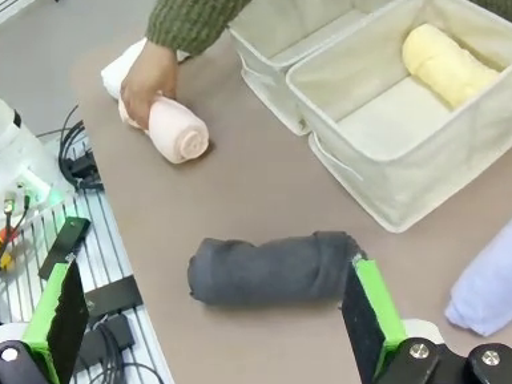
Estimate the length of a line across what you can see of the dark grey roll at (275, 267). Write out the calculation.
True size ≈ 7.5 cm
Edges: (273, 241), (278, 305)
Apparent size = √((278 − 273)² + (305 − 241)²) = 64 px
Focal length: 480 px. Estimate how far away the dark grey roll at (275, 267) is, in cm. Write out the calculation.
Distance from the camera = focal length × true size / apparent size = 480 × 7.5 / 64 = 56.2 cm
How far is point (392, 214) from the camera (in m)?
0.545
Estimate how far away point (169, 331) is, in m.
0.598
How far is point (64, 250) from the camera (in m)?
0.948
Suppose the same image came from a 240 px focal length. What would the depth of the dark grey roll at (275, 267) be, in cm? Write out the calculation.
Distance from the camera = focal length × true size / apparent size = 240 × 7.5 / 64 = 28.1 cm
